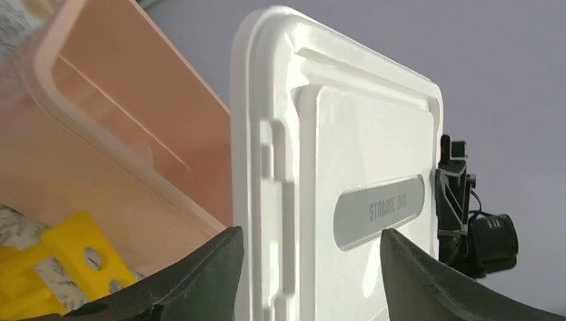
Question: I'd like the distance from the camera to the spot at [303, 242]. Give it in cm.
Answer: 19 centimeters

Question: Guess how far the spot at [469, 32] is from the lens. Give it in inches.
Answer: 28 inches

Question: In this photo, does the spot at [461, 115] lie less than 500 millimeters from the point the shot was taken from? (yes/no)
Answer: no

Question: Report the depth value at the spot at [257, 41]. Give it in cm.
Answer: 17 centimeters

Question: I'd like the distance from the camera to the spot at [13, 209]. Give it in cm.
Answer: 37 centimeters

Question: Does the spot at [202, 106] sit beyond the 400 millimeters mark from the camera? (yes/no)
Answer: yes

